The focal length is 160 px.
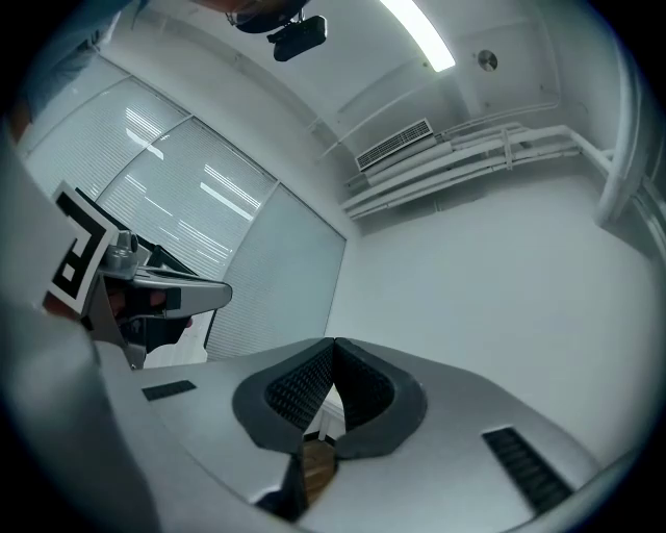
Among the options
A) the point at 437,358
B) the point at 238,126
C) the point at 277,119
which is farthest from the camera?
the point at 277,119

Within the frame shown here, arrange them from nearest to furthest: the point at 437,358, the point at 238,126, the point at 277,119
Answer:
the point at 437,358
the point at 238,126
the point at 277,119

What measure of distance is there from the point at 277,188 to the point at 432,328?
1886 millimetres

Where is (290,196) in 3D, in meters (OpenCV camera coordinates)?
(-0.447, -0.667, 1.536)

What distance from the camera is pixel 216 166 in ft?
3.369

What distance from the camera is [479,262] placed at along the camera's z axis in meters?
1.052

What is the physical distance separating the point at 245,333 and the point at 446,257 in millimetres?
1831

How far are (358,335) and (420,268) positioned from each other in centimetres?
93.1

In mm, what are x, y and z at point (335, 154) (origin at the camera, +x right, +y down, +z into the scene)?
(25, -1630, 2156)

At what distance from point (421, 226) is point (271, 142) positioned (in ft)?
6.383

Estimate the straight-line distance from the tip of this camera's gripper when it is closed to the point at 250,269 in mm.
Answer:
1222

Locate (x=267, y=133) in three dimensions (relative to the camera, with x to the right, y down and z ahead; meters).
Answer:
(-0.742, -1.425, 1.410)

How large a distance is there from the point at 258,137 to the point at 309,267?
4.891ft

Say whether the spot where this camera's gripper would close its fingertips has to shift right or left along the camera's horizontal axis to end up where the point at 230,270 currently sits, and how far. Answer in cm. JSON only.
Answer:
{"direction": "left", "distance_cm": 75.3}

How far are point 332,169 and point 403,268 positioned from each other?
5.500 feet

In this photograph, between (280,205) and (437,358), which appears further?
(280,205)

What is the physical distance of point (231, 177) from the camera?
1117 mm

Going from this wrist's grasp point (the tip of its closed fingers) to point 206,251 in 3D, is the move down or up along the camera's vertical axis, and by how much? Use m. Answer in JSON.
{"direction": "up", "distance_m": 0.117}

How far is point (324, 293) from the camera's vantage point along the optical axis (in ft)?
5.362

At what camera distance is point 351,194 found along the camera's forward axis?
7.539 feet

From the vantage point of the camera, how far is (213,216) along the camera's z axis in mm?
994

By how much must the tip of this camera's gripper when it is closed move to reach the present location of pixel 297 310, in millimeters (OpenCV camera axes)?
(-328, 403, 1263)

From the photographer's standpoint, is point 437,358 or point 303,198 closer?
point 437,358

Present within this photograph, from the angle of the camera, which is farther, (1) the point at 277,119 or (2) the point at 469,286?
(1) the point at 277,119

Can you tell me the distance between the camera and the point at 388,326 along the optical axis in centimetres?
137.7

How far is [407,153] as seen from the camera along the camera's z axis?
1.371 metres

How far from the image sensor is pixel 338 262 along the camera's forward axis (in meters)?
1.875
